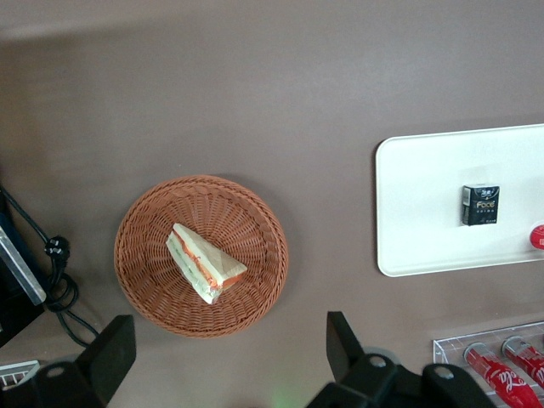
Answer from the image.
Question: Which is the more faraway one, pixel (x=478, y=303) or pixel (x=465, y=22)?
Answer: Pixel (x=478, y=303)

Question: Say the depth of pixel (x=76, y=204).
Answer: 0.578 meters

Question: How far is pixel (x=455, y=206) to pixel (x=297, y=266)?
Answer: 0.319 meters

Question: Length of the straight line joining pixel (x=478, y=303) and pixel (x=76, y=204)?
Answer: 0.797 meters

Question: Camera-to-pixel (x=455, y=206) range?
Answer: 0.622 meters

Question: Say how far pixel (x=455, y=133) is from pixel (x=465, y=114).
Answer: 0.036 meters

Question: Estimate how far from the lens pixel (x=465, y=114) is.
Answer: 0.586 meters

